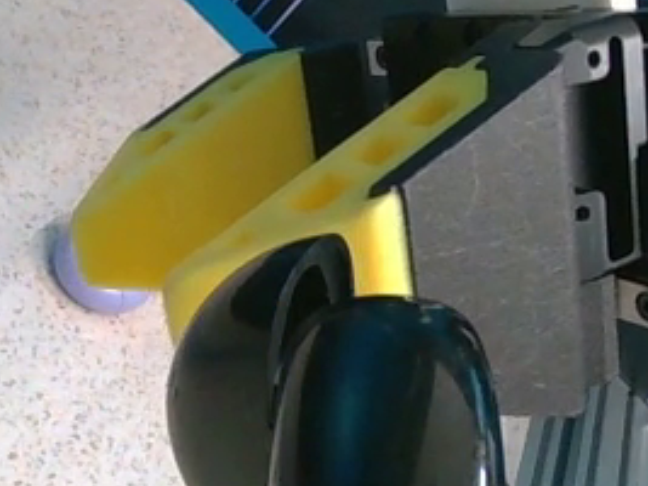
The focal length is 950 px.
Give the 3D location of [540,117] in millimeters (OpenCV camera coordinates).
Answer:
(33, -19, 143)

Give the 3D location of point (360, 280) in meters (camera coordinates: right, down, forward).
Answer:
(0.005, 0.005, 0.134)

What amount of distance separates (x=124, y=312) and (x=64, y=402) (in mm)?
61

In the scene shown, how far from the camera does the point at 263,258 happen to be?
0.131 meters

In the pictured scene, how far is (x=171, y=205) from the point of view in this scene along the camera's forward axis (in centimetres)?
19.4

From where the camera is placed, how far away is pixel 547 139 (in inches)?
5.70

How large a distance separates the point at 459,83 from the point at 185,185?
6.6 centimetres

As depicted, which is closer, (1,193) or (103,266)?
(103,266)

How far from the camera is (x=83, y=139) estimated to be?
20.43 inches

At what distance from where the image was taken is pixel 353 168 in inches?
5.75

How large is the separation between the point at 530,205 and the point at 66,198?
37.6 centimetres

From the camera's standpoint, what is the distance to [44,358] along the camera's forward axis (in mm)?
418

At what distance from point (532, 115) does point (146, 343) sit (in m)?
0.346

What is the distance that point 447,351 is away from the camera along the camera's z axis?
0.080 m

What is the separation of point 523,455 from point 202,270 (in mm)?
508

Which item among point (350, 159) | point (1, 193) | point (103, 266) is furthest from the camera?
point (1, 193)

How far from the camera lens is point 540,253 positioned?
0.487 ft

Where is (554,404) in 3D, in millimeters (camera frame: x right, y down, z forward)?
(38, 27, 156)

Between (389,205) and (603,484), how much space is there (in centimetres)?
57.6

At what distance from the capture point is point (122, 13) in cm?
61.6

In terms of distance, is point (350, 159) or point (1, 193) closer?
point (350, 159)

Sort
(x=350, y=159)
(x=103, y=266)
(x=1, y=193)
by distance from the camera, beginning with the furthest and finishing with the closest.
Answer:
(x=1, y=193) → (x=103, y=266) → (x=350, y=159)

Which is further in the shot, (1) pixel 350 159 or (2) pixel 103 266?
(2) pixel 103 266
